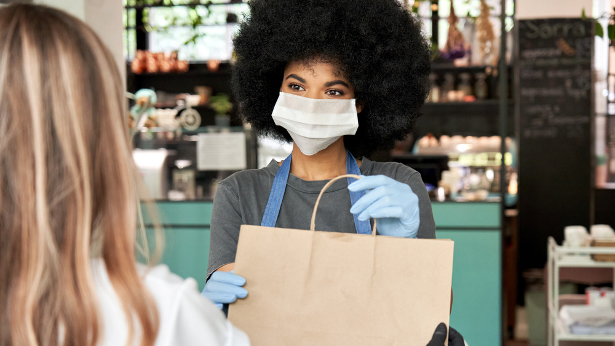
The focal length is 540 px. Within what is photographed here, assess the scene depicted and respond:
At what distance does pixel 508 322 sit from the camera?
388 cm

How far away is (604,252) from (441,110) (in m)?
2.57

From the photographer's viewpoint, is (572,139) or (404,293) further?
(572,139)

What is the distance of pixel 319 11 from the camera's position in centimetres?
136

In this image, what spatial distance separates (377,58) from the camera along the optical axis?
1398 millimetres

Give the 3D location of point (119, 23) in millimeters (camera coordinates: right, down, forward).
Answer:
(-1179, -941, 3379)

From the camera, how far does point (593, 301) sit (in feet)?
8.96

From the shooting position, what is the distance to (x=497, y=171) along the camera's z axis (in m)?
3.03

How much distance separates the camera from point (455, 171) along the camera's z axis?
3.30 metres

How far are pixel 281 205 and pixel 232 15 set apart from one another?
11.4 feet

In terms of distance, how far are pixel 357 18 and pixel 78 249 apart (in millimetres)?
983

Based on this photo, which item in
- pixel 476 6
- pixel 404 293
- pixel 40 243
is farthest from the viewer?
pixel 476 6

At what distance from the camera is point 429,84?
154cm

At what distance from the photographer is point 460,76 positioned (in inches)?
185

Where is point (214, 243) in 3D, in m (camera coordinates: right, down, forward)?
(-0.21, 0.16, 1.23)

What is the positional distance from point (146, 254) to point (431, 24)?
4525mm

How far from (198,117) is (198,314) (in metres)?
3.11

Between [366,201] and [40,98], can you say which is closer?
[40,98]

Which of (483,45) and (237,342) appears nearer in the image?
(237,342)

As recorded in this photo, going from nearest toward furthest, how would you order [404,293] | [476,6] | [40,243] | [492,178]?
[40,243]
[404,293]
[492,178]
[476,6]

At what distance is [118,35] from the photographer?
134 inches

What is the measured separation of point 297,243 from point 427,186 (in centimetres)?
291

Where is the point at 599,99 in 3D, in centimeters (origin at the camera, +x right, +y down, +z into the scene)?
(283, -71, 521)
